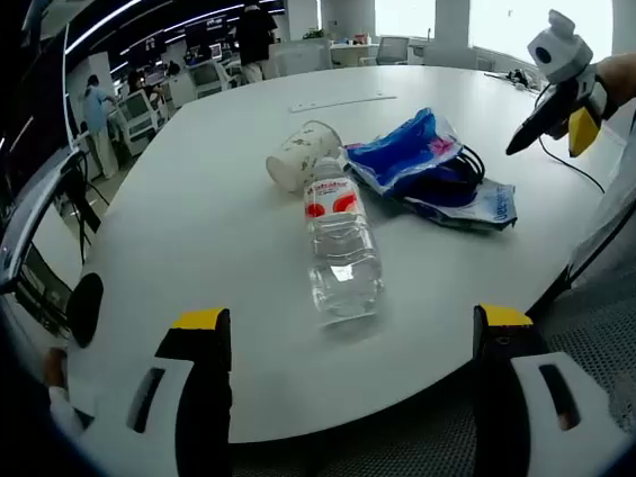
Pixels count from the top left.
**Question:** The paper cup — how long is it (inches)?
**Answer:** roughly 3.9 inches

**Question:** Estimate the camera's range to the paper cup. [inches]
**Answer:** roughly 10.3 inches

